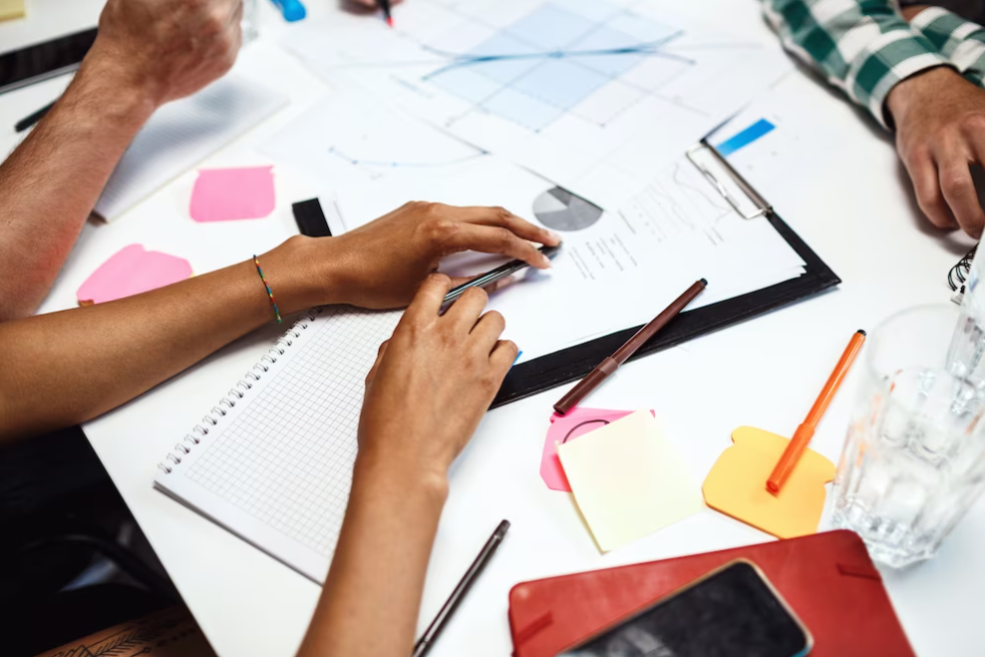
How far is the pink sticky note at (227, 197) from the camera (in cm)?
101.0
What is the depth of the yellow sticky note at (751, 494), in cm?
68.5
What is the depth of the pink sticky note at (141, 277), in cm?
91.3
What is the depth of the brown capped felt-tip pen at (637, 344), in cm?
77.8
